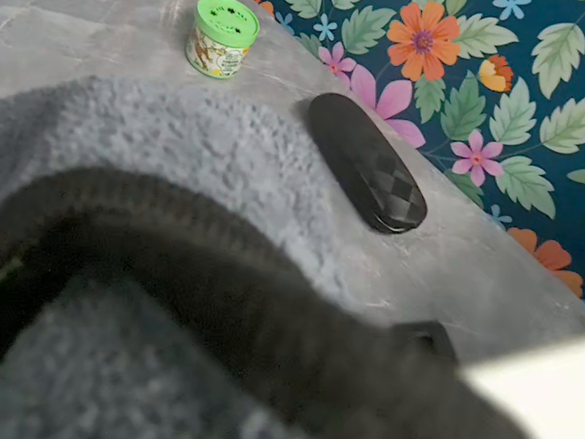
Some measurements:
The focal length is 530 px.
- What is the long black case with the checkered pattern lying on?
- A grey marbled surface
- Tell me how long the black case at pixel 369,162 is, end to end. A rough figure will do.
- About 6 inches
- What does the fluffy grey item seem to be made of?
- Soft, fluffy fabric
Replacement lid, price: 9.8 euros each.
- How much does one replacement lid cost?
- 9.8 euros
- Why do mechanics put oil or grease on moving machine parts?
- It reduces friction and wear between the parts.
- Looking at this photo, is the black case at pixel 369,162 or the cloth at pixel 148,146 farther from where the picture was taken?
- The black case
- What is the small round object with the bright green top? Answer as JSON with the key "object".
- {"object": "small tub with a lid"}
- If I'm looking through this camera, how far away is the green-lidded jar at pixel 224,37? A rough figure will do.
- About 20 inches
